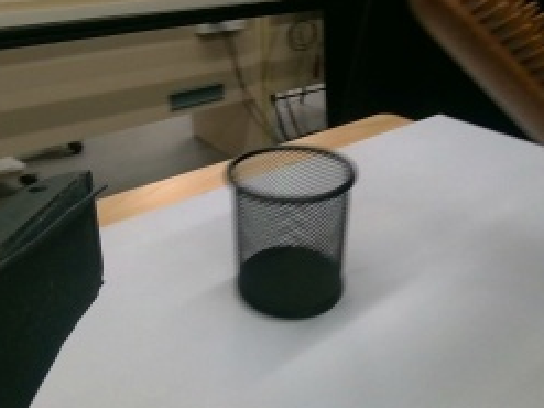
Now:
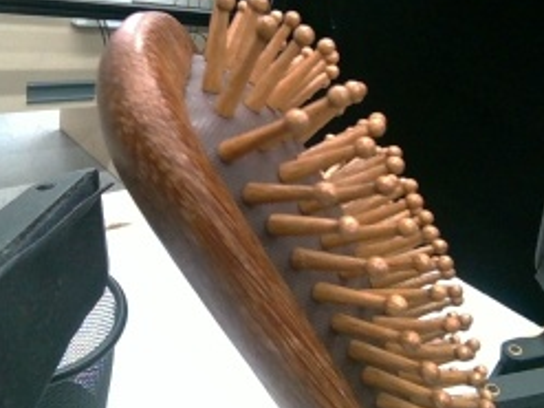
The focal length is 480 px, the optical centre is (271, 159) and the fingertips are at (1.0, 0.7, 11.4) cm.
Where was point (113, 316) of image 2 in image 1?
[346, 174]
